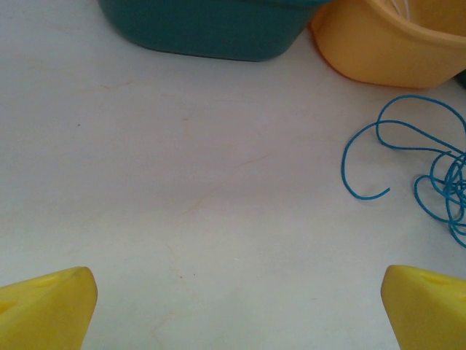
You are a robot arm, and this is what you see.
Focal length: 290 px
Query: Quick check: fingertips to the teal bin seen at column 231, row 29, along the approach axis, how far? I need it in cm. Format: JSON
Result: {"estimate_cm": 12.5}
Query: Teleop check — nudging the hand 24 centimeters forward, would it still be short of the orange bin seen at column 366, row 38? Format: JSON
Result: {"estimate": false}
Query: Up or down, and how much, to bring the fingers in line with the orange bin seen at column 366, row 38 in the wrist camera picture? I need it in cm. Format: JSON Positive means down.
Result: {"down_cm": -7.2}
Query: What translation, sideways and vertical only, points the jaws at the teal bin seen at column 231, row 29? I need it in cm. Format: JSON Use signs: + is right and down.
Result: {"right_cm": -0.3, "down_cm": -7.6}
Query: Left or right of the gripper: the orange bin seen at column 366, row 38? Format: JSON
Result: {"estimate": "right"}
